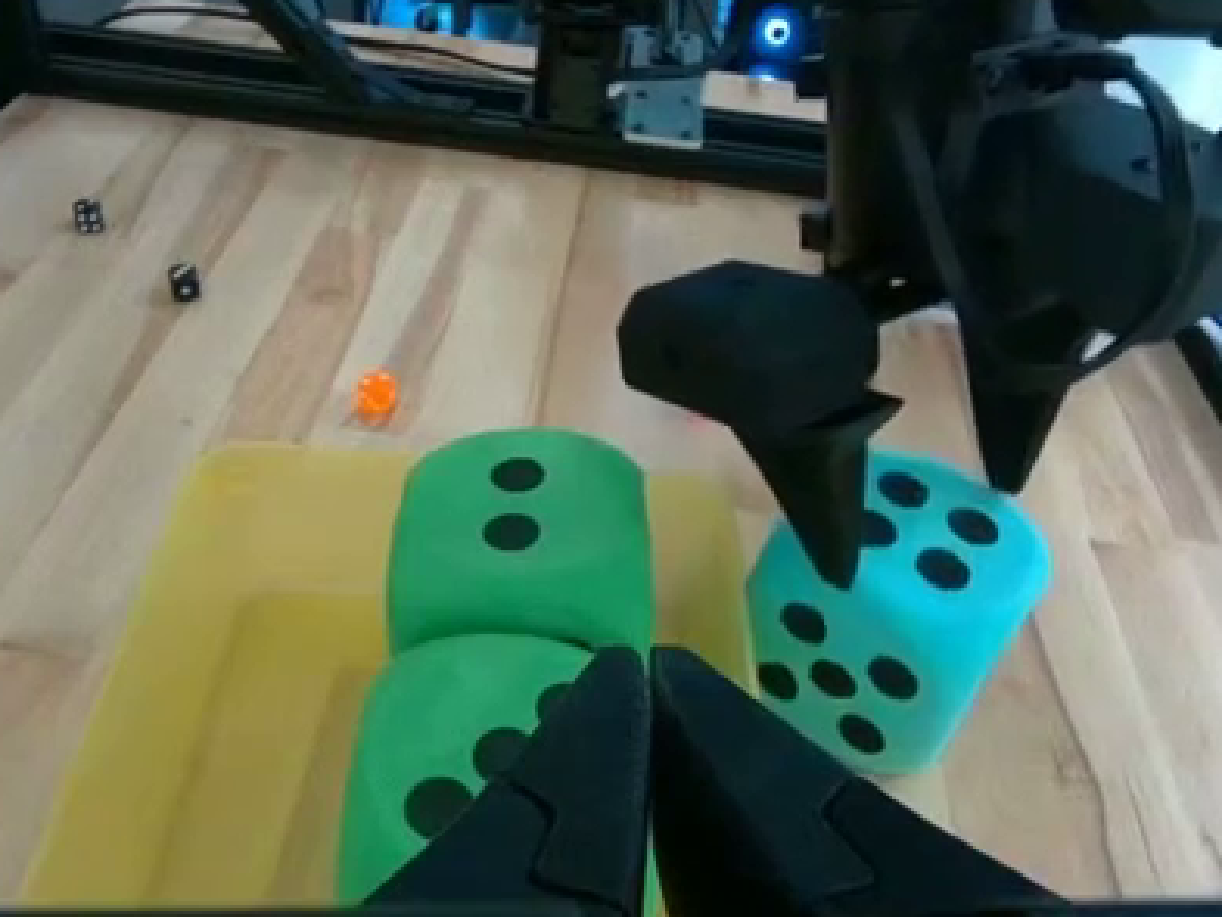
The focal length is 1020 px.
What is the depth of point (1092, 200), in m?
0.23
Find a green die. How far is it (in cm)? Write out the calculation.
Position in the image: (523, 526)
Edge pixels: (392, 541), (647, 538)
Apparent size = √((647 - 392)² + (541 - 538)²) = 255 px
True size ≈ 7.4 cm
Distance = focal length × true size / apparent size = 1020 × 7.4 / 255 = 29.6 cm
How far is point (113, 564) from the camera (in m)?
0.39
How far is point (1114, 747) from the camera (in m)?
0.38
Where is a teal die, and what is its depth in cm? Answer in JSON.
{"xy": [881, 648], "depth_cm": 31.5}
